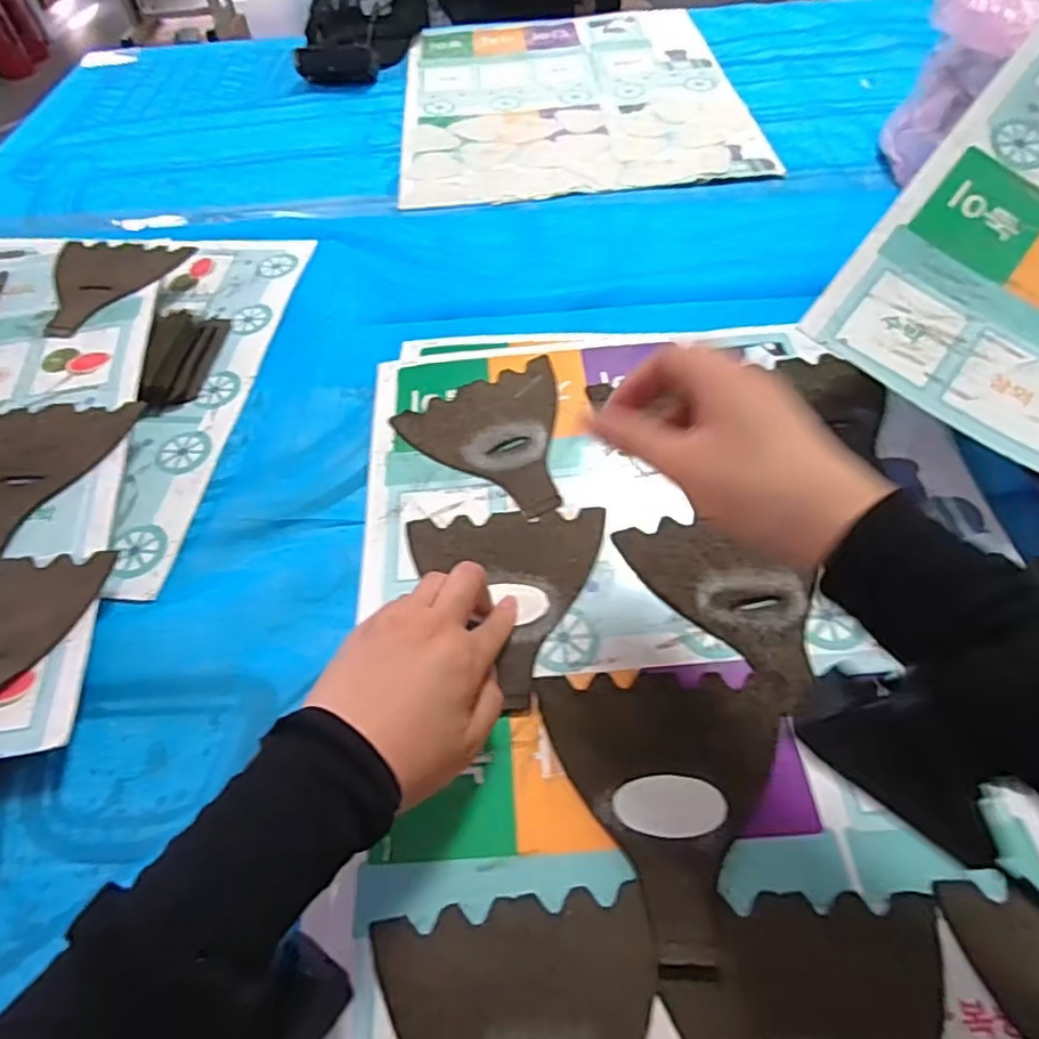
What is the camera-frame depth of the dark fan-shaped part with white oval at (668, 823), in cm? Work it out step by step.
Opposite edges: (661, 671), (661, 976)
True size across the view ≈ 14.6 cm
Apparent size = 976 − 671 = 305 px
Focal length ≈ 690 px
Depth = focal length × true size ÷ apparent size = 690 × 14.6 ÷ 305 = 33.0 cm
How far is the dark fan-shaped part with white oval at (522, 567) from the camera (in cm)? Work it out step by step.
Opposite edges: (506, 512), (506, 711)
True size across the view ≈ 11.8 cm
Apparent size = 711 − 512 = 199 px
Depth = focal length × true size ÷ apparent size = 690 × 11.8 ÷ 199 = 40.9 cm
